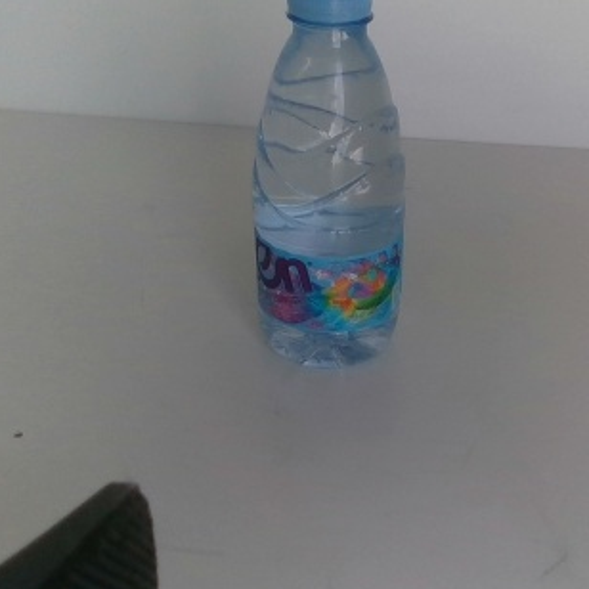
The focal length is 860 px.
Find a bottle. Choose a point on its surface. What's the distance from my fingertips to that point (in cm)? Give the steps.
Where the fingertips would meet: at (415, 547), depth ≈ 11.9 cm
Bottle: at (329, 163), depth ≈ 33.8 cm
Forward = object depth - fingertip depth = 33.8 - 11.9 = 21.9 cm
Right of the fingertips ≈ -2.0 cm
Down from the fingertips ≈ -9.1 cm
Total distance = √(forward² + right² + down²) = √(21.9² + (-2.0)² + (-9.1)²) = 23.8 cm
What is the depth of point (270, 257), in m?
0.365
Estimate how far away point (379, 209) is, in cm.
35.6
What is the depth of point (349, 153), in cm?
33.9
